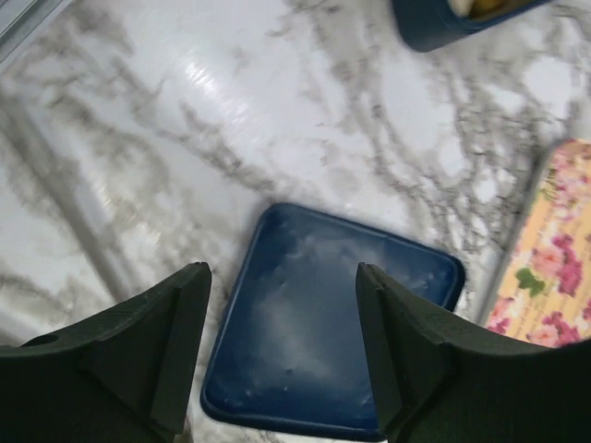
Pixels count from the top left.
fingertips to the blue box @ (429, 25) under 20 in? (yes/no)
Yes.
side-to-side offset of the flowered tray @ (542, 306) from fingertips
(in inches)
Right by 9.4 in.
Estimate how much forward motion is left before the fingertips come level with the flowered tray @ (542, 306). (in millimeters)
~78 mm.
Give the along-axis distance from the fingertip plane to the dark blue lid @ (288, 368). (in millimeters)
~20 mm.
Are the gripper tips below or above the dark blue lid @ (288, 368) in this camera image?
Above.
